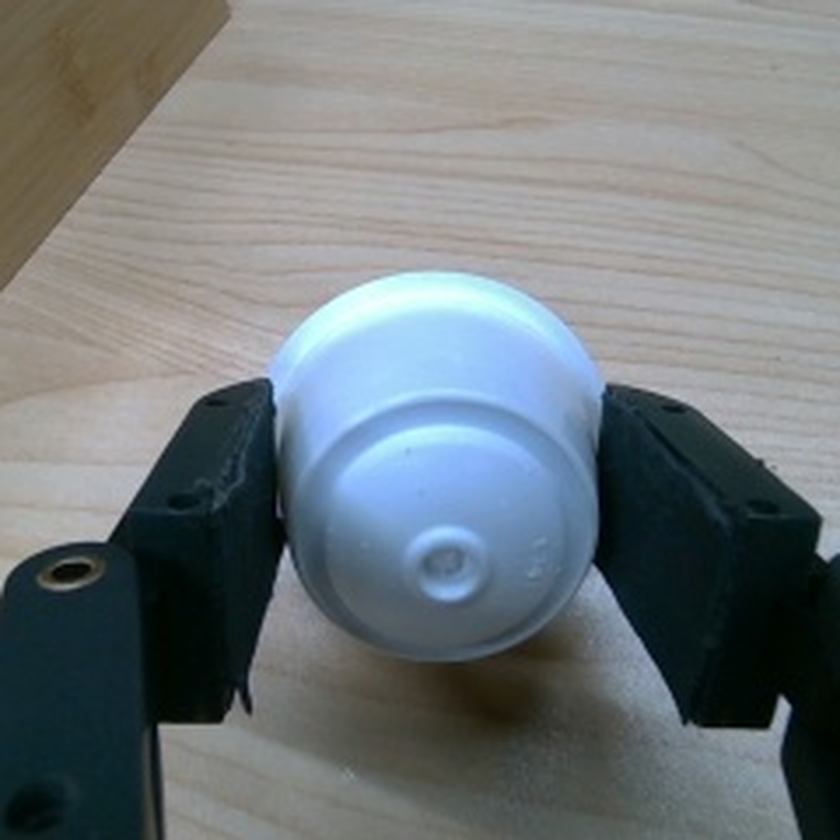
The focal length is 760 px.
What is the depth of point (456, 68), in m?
0.206
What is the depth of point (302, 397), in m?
0.094
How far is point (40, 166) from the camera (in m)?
0.181
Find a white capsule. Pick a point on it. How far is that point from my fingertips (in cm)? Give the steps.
Where the fingertips would meet: pixel (433, 464), depth ~ 11.2 cm
White capsule: pixel (439, 474), depth ~ 8.1 cm
Forward = object depth - fingertip depth = 8.1 - 11.2 = -3.1 cm
Right of the fingertips ~ -0.2 cm
Down from the fingertips ~ -0.1 cm
Distance = sqrt(forward**2 + right**2 + down**2) = sqrt((-3.1)**2 + (-0.2)**2 + (-0.1)**2) = 3.1 cm
